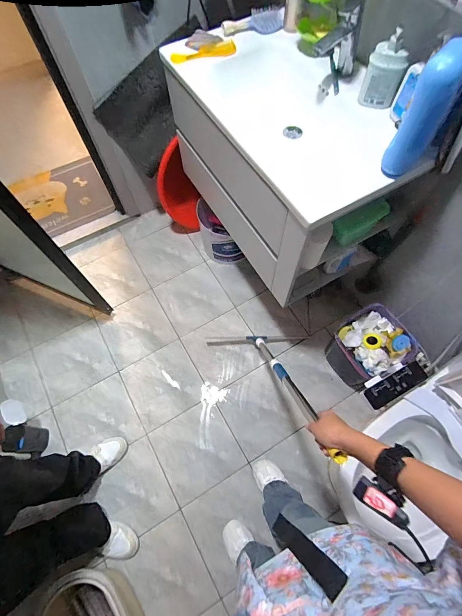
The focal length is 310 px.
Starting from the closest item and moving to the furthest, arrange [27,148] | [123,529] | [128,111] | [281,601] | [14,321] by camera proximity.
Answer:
[281,601] < [123,529] < [128,111] < [14,321] < [27,148]

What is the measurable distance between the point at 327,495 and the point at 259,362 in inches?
21.41

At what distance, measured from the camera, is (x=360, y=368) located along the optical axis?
1.11 meters

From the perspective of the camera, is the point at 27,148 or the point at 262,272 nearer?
the point at 262,272

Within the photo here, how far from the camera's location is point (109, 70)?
107.1 centimetres

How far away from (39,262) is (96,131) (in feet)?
1.99

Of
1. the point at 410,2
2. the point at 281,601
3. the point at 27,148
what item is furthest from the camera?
the point at 27,148

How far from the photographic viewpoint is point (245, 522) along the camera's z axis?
1125 mm

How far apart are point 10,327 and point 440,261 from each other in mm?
1707

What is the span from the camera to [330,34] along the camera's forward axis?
2.611 ft

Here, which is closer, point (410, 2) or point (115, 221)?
point (410, 2)

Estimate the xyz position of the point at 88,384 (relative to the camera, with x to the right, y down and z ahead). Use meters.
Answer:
(-0.592, 0.319, 1.303)

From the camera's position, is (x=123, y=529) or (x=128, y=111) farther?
(x=128, y=111)

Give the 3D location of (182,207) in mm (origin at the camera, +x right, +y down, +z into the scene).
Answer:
(-215, -451, 1400)

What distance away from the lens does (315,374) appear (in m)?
1.34

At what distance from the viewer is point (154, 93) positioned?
1165mm

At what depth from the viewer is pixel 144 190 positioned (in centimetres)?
150.8

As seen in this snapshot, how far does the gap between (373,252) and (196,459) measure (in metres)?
1.04

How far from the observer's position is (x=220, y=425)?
49.22 inches

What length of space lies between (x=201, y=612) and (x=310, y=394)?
2.685 ft

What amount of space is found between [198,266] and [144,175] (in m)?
0.48

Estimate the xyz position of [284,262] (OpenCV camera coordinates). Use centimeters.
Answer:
(15.3, -13.1, 90.6)

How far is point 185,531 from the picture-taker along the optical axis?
1121 millimetres
